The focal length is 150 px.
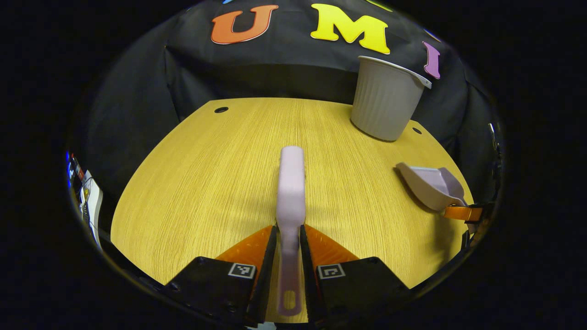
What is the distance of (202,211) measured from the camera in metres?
0.19

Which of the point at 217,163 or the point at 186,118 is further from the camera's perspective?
the point at 186,118

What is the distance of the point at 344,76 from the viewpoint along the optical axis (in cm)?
47.1

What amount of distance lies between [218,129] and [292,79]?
41.3cm

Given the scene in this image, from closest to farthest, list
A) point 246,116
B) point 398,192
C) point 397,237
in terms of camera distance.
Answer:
point 397,237, point 398,192, point 246,116

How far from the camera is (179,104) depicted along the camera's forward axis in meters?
0.63

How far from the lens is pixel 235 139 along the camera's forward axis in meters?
0.32

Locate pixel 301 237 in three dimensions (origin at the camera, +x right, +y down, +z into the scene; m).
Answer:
(0.008, 0.072, 0.121)

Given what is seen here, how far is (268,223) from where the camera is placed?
188 mm

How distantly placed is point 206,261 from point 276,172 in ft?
0.67

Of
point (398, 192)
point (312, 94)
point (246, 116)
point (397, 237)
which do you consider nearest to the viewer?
point (397, 237)

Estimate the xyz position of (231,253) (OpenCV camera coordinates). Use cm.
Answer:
(-4.6, 7.3, 8.5)

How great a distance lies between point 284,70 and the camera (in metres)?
0.50

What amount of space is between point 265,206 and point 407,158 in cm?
37.4

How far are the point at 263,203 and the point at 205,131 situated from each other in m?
0.30

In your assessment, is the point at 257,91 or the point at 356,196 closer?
the point at 356,196

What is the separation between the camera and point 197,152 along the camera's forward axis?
0.932ft

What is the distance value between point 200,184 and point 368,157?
0.35 m

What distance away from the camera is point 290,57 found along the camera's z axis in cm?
43.9

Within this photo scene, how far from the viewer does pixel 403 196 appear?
8.83 inches

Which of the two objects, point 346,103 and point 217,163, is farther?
point 346,103

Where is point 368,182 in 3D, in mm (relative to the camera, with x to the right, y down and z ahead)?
(143, 31, 249)

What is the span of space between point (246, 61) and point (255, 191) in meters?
0.65
